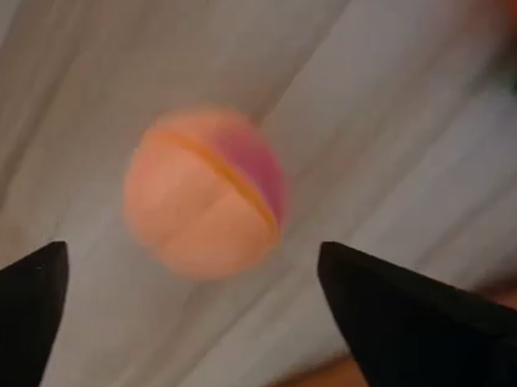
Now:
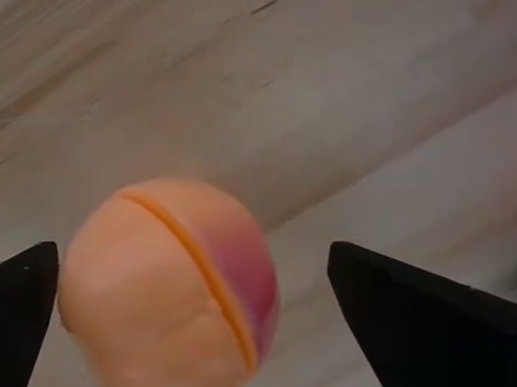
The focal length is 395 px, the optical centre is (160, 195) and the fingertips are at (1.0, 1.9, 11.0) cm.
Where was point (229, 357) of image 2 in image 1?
[253, 220]
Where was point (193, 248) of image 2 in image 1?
[205, 152]
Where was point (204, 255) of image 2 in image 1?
[214, 154]
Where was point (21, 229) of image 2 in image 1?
[83, 194]
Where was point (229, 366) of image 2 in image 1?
[255, 226]
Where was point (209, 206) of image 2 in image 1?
[206, 122]
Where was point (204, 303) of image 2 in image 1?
[223, 188]
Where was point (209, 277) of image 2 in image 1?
[221, 168]
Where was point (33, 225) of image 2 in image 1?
[89, 186]
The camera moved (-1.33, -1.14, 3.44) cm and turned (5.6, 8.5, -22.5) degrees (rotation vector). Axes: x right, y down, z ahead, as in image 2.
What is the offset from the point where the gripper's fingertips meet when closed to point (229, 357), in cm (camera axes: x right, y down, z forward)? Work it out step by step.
Same point in image 1: (253, 220)
Lens distortion: small
Corrected for the turn = (253, 220) rotated by (-5.6, -8.5, 22.5) degrees = (171, 280)
Parallax in y = 280 - 357 = -77 px
Pixels from centre = 280 - 195 = 85 px
Depth = (focal length · move down - pixels from centre · move ahead) / parallax = (395 · (-1.14) - 85 · 3.44) / (-77) = (-450.3 - 292.4) / (-77) = -742.7 / (-77) = 9.6 cm
Right of the camera = (x - centre x) · depth / focal length = (229 - 160) · 9.6 / 395 = 1.7 cm
Down from the camera = (y - centre y) · depth / focal length = (357 - 195) · 9.6 / 395 = 3.9 cm
Offset = (right, down, depth) - fingertips = (1.7, 3.9, 9.6) - (1.0, 1.9, 11.0) = (0.7, 2.0, -1.4) cm
Between the fingers? maybe
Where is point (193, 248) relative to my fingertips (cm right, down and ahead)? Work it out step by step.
Same point in image 1: (205, 152)
Lens distortion: small
Corrected for the turn = (205, 152) rotated by (-5.6, -8.5, 22.5) degrees = (153, 199)
Parallax in y = 199 - 248 = -49 px
Pixels from centre = 199 - 195 = 4 px
Depth = (focal length · move down - pixels from centre · move ahead) / parallax = (395 · (-1.14) - 4 · 3.44) / (-49) = (-450.3 - 13.76) / (-49) = -464.06 / (-49) = 9.5 cm
Right of the camera = (x - centre x) · depth / focal length = (193 - 160) · 9.5 / 395 = 0.8 cm
Down from the camera = (y - centre y) · depth / focal length = (248 - 195) · 9.5 / 395 = 1.3 cm
Offset = (right, down, depth) - fingertips = (0.8, 1.3, 9.5) - (1.0, 1.9, 11.0) = (-0.2, -0.6, -1.5) cm
Between the fingers? maybe
